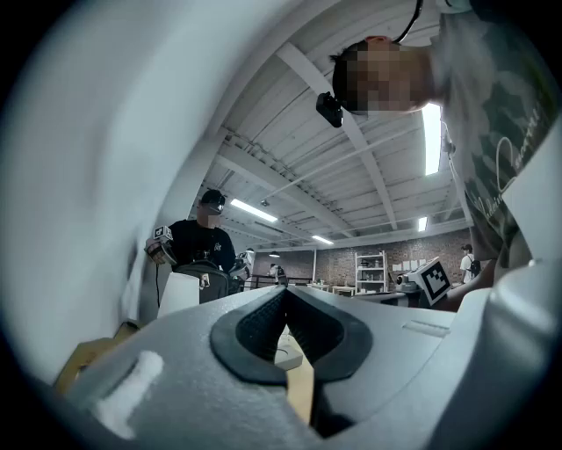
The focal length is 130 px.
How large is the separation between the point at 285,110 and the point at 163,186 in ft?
5.311

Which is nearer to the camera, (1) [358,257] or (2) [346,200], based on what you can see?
(2) [346,200]

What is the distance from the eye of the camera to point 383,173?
2.079m

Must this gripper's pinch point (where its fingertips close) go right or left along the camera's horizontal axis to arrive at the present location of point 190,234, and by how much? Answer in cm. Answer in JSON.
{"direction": "left", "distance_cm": 64.8}

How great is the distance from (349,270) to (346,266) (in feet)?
0.658

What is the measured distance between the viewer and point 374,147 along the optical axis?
1.640 meters

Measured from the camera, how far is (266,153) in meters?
2.120

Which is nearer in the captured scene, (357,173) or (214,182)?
(357,173)

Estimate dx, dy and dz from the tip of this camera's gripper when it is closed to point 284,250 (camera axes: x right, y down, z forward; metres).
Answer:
(0.090, 1.087, 5.556)

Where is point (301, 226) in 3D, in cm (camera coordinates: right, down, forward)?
(78.7, 10.2, 521.5)

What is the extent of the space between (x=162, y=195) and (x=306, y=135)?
1.904 meters

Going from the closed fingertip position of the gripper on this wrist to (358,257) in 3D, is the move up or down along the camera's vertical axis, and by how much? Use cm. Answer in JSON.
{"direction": "down", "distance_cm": 127.0}

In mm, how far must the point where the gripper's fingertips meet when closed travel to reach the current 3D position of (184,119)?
946

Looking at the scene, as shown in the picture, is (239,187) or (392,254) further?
(392,254)

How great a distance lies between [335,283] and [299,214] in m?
3.312

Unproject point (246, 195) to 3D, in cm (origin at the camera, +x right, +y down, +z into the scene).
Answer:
(-99.3, -79.0, 359.8)

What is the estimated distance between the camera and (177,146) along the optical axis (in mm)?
683

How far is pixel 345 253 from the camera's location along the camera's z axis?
202.26 inches

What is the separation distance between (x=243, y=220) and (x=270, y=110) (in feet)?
13.208

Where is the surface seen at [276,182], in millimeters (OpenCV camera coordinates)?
(-107, -790, 2460)

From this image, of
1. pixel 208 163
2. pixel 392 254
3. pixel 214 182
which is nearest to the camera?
pixel 208 163

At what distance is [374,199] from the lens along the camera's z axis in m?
2.877

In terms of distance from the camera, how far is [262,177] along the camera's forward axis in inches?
89.15

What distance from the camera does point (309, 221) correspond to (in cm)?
470.1

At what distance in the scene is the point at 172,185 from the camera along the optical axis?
3.541ft

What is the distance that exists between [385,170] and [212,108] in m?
2.770

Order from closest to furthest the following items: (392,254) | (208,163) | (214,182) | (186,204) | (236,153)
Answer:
(186,204), (208,163), (236,153), (214,182), (392,254)
